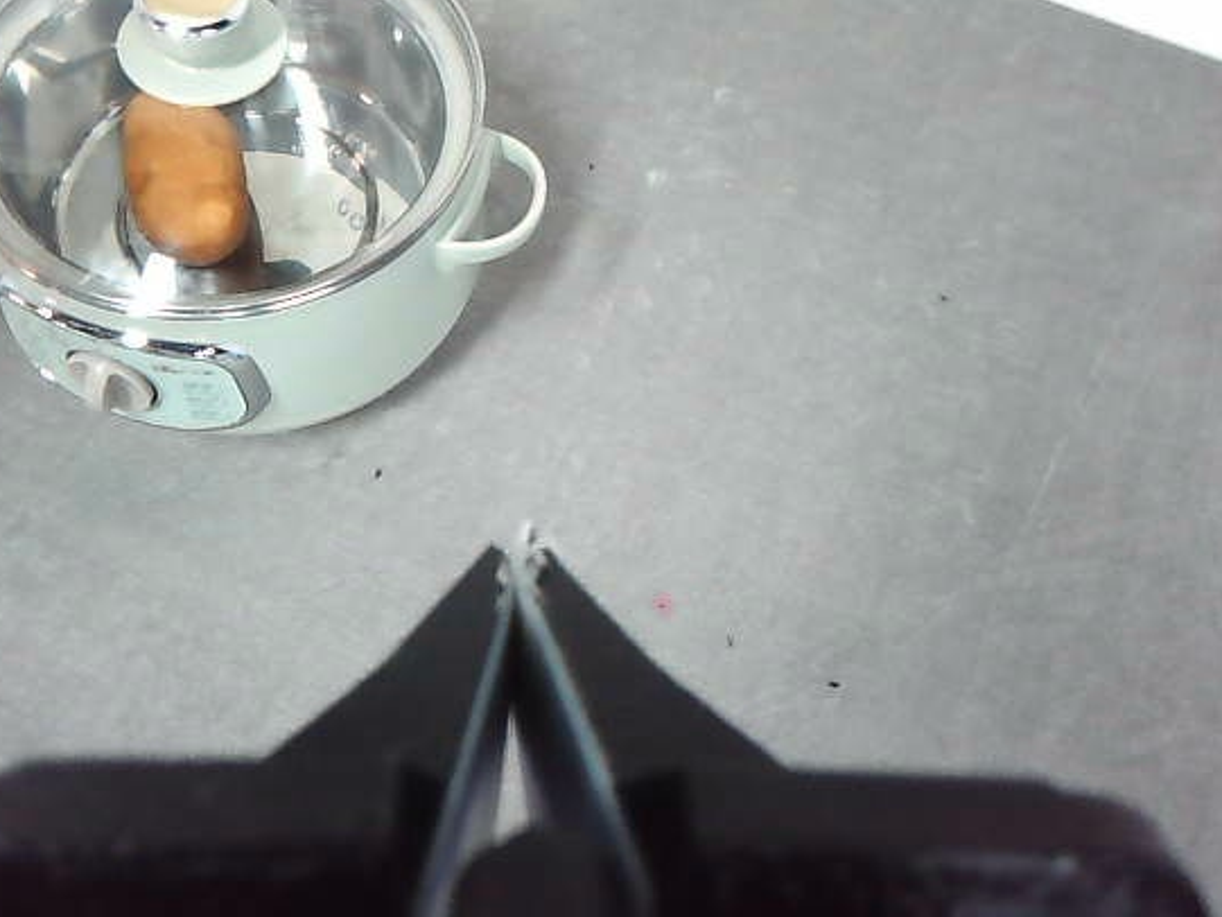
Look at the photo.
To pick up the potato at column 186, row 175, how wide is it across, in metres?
about 0.054 metres
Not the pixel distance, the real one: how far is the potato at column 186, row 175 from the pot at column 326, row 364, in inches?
about 4.2 inches
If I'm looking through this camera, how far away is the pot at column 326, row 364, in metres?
about 0.460 metres
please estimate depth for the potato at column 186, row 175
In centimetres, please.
about 46.1 centimetres
